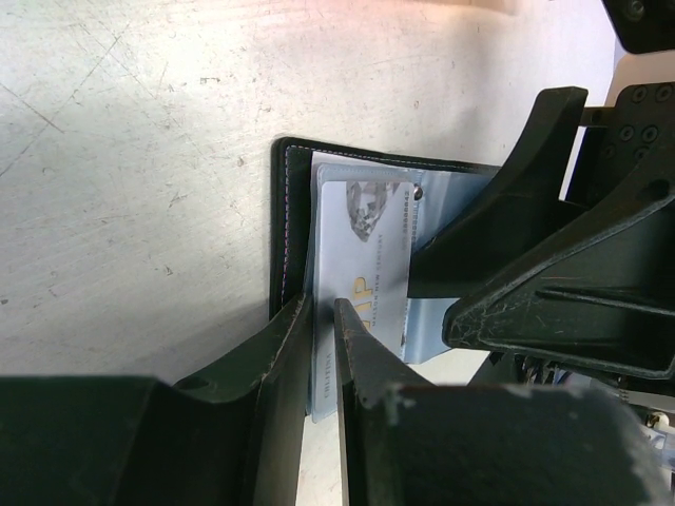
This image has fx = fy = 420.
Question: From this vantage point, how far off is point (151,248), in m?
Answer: Its depth is about 0.110 meters.

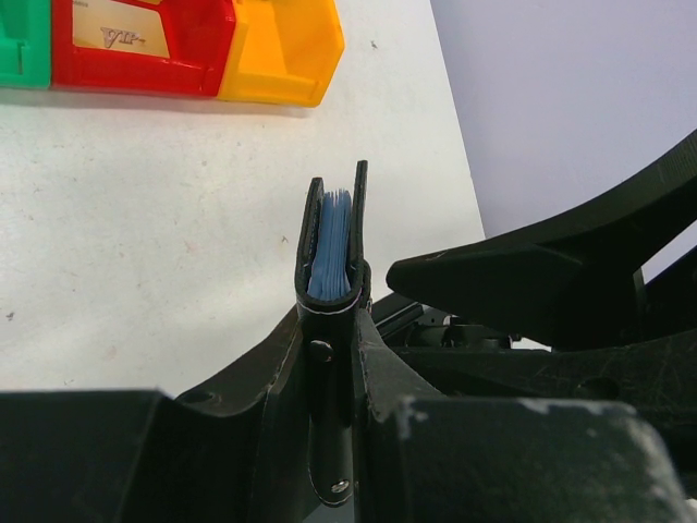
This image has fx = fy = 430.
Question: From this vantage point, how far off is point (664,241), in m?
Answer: Its depth is about 0.135 meters.

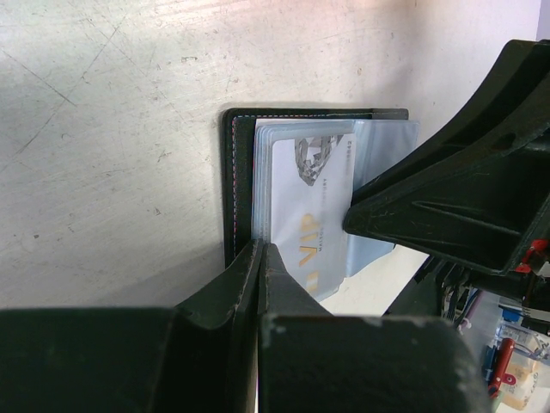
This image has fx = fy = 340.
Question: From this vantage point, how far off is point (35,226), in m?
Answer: Its depth is about 0.095 meters.

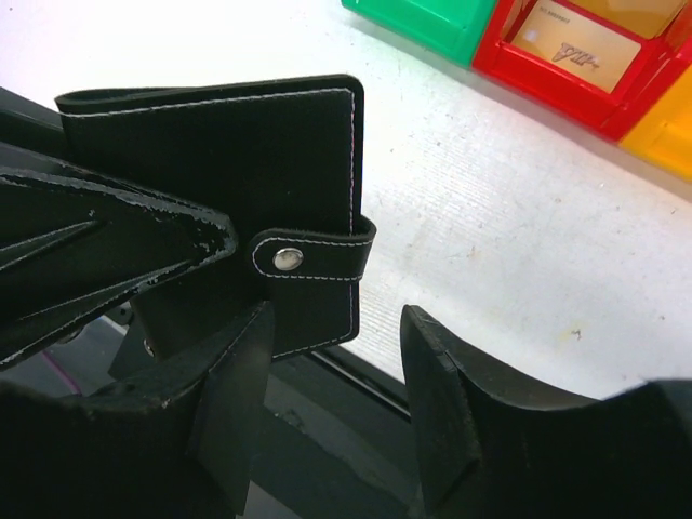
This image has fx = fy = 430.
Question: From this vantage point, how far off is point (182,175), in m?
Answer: Its depth is about 0.112 meters.

